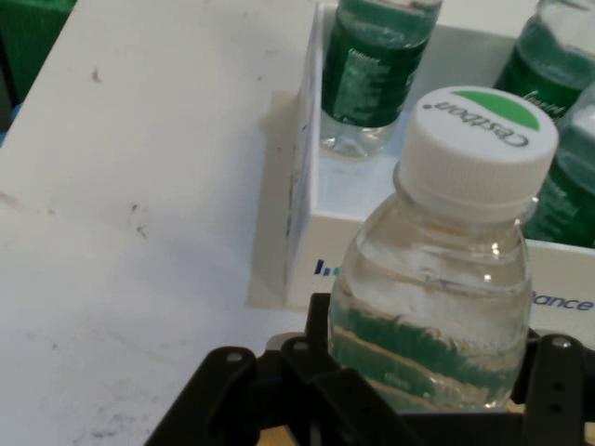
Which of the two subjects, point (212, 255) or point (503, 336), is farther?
point (212, 255)

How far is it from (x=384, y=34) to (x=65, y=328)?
0.234 metres

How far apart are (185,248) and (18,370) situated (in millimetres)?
106

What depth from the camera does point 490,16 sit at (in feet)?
1.866

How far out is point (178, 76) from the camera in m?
0.432

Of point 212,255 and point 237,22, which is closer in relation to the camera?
point 212,255

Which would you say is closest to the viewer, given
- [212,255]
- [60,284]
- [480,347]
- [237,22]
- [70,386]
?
[480,347]

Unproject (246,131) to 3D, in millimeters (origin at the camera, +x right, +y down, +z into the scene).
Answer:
(-37, -66, 404)

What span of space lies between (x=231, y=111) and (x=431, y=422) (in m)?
0.338

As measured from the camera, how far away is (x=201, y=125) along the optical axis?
40.0 centimetres

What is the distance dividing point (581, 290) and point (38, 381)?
0.268 meters

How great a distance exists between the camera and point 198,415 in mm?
108

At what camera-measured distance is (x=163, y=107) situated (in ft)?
1.335

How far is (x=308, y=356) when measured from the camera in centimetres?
13.1

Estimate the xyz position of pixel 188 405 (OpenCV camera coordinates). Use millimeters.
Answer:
(-22, 36, 112)

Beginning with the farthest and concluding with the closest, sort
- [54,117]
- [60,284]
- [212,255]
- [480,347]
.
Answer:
[54,117] > [212,255] > [60,284] > [480,347]

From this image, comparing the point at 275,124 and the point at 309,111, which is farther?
the point at 275,124

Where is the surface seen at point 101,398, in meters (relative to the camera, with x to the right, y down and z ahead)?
(-0.093, 0.084, 0.269)

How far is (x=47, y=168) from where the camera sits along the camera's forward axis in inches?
13.92

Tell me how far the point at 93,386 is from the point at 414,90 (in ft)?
0.973

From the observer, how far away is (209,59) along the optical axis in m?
0.451

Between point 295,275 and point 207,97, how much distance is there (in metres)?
0.191

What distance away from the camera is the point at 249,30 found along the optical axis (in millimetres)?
487
